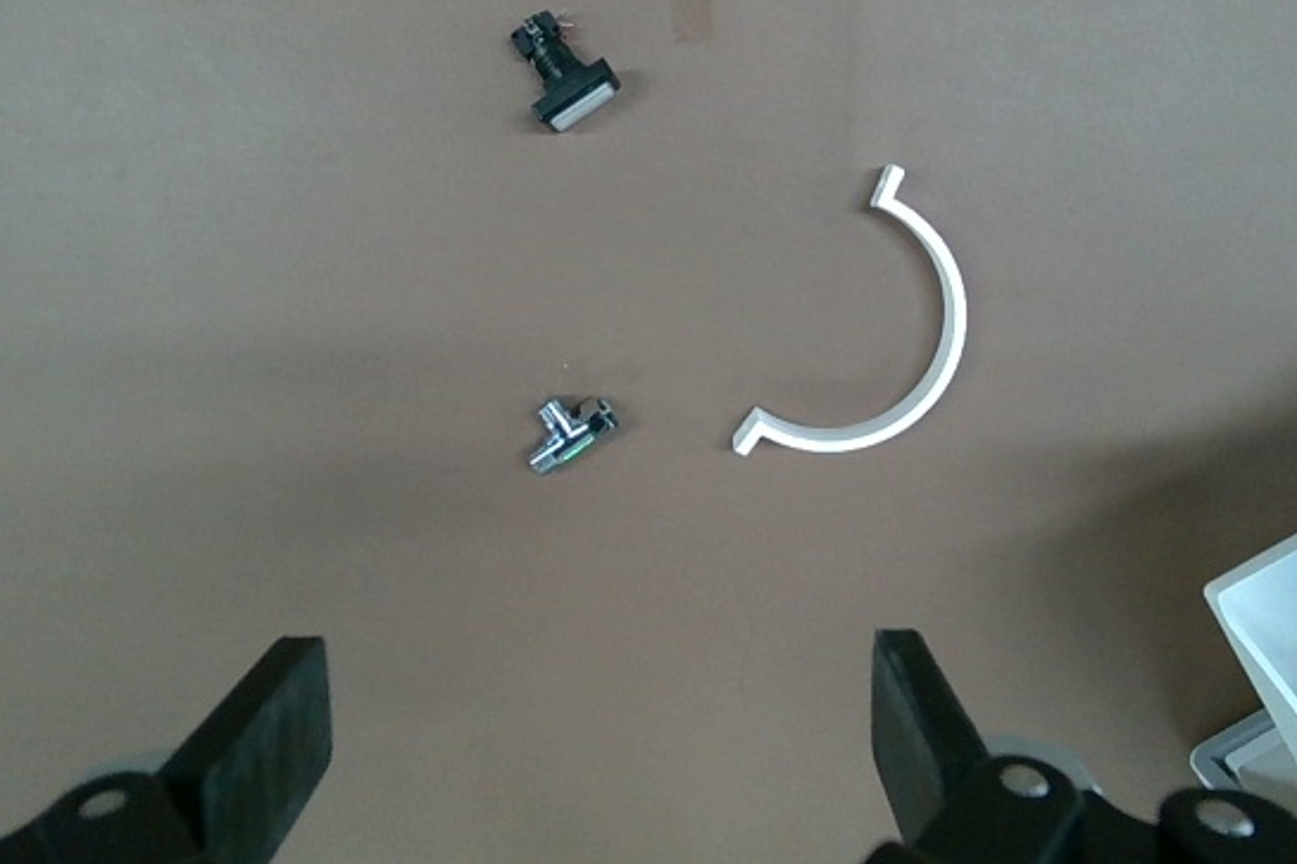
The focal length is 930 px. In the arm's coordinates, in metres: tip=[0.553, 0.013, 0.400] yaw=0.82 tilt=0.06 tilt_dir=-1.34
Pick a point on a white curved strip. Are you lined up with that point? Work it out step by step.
White curved strip: pixel (824, 439)
Spot straight below the gripper: (669, 316)
Error right in the image ≈ 0.093 m
Error up in the image ≈ -0.075 m
Image right, in the arm's axes = (cos(yaw), sin(yaw)) = (cos(0.82), sin(0.82)) = (0.682, 0.731)
Image up, in the arm's axes = (-sin(yaw), cos(yaw)) = (-0.731, 0.682)
Move = error right * image right + error up * image up = 0.093 * (0.682, 0.731) + (-0.075) * (-0.731, 0.682) = (0.118, 0.017) m
New position = tip + move = (0.553, 0.013) + (0.118, 0.017) = (0.671, 0.030) m
Length of the move = sqrt(0.118^2 + 0.017^2) = 0.119 m
Lined up (within 0.02 m)? 0.119 >= 0.02, so no
